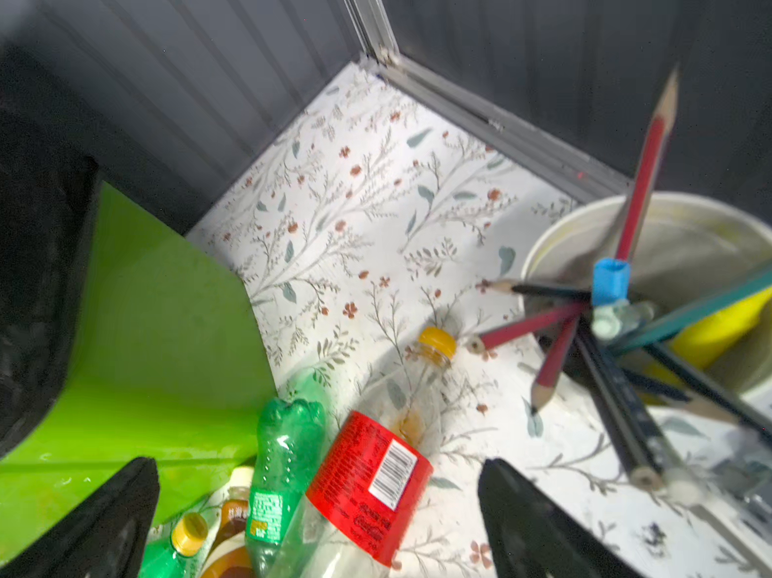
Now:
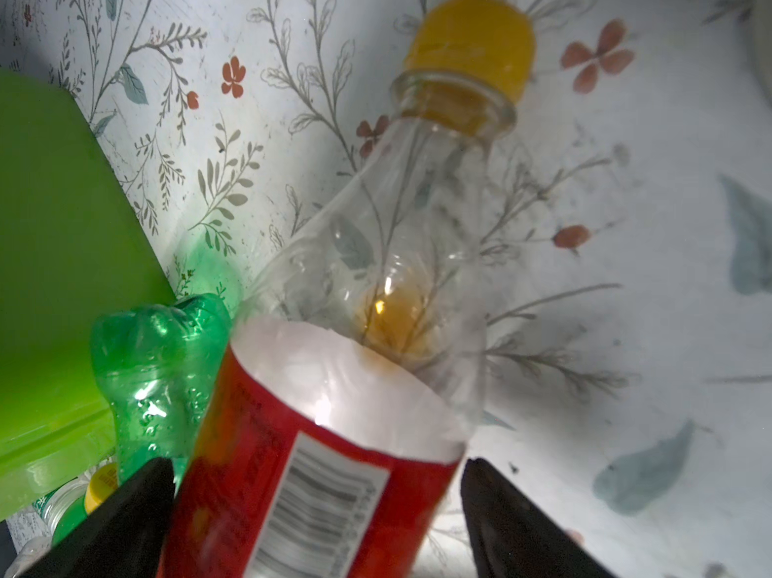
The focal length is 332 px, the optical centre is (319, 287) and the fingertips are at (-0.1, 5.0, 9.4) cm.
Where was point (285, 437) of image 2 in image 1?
[388, 441]
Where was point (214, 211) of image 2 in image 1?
[323, 363]
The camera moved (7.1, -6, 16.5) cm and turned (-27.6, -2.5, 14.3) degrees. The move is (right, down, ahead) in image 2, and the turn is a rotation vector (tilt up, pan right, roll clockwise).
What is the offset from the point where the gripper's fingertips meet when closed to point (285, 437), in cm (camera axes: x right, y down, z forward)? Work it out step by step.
In image 1: (388, 441)
Lens distortion: small, but non-square pixels can throw off triangulation
Depth ≈ 6.9 cm
Right of the camera ≈ -0.7 cm
Down from the camera ≈ 2.9 cm
Offset = (right, down, depth) − fingertips = (-0.7, 2.9, 6.9) − (-0.1, 5.0, 9.4) = (-0.6, -2.1, -2.5) cm
If I closed now, would that point be between the fingertips? no
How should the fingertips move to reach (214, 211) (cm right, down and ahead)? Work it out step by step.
In image 1: (323, 363)
Lens distortion: small
Corrected for the turn = (323, 363) rotated by (27.6, 2.5, -14.3) degrees = (336, 196)
Parallax in x = 336 − 214 = 122 px
Pixels from centre = 336 − 319 = 17 px
Depth = (focal length × move right − pixels from centre × move ahead) / parallax = (332 × 7.1 − 17 × 16.5) / 122 = (2357.2 − 280.5) / 122 = 2076.7 / 122 = 17.0 cm
Right of the camera ≈ -5.3 cm
Down from the camera ≈ -3.6 cm
Offset = (right, down, depth) − fingertips = (-5.3, -3.6, 17.0) − (-0.1, 5.0, 9.4) = (-5.2, -8.6, 7.6) cm
If I closed now, would that point be between the fingertips? no
